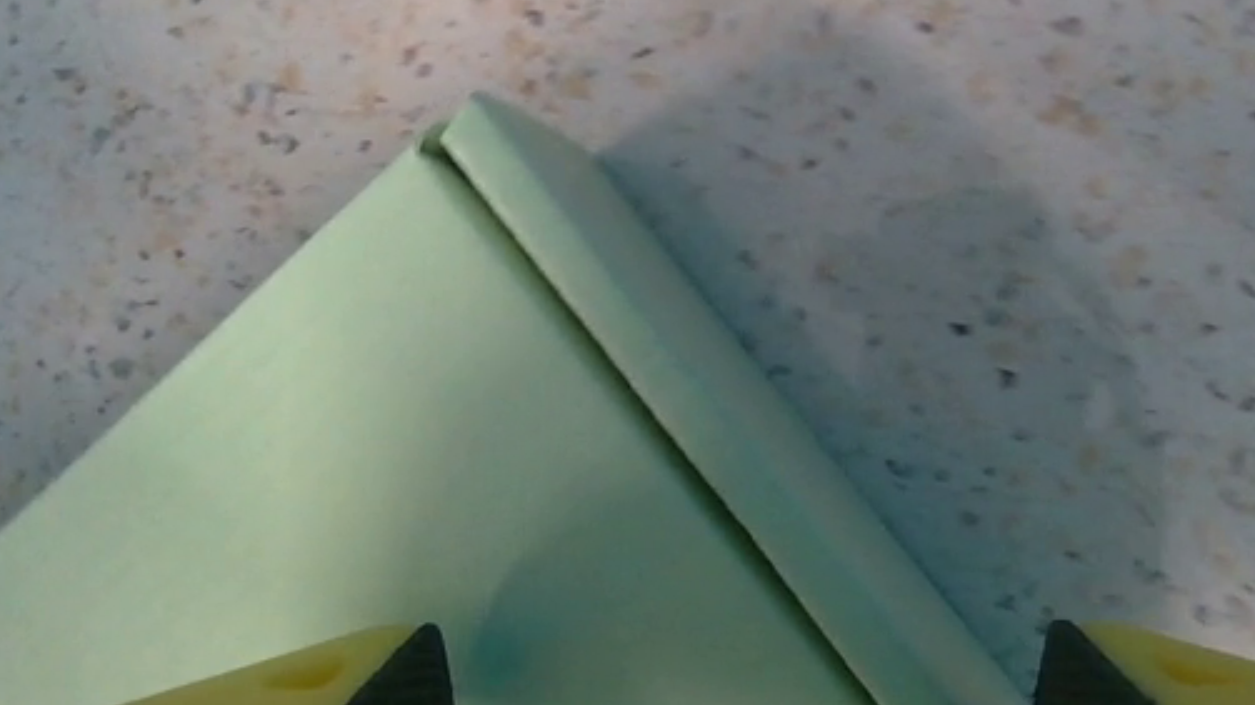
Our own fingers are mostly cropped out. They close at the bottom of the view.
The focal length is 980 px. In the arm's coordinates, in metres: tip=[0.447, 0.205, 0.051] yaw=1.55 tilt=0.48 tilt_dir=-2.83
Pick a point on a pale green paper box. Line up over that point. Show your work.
Pale green paper box: pixel (478, 418)
Spot straight below the gripper: (747, 664)
Gap right in the image ≈ -0.027 m
Gap up in the image ≈ 0.023 m
Image right, in the arm's axes = (cos(yaw), sin(yaw)) = (cos(1.55), sin(1.55)) = (0.021, 1.000)
Image up, in the arm's axes = (-sin(yaw), cos(yaw)) = (-1.000, 0.021)
Move = gap right × image right + gap up × image up = -0.027 × (0.021, 1.000) + 0.023 × (-1.000, 0.021) = (-0.024, -0.027) m
Goal = tip + move = (0.447, 0.205) + (-0.024, -0.027) = (0.423, 0.178) m
Distance to move = √((-0.024)² + (-0.027)²) = 0.036 m
Lined up before moving (within 0.02 m)? 0.036 ≥ 0.02, so no
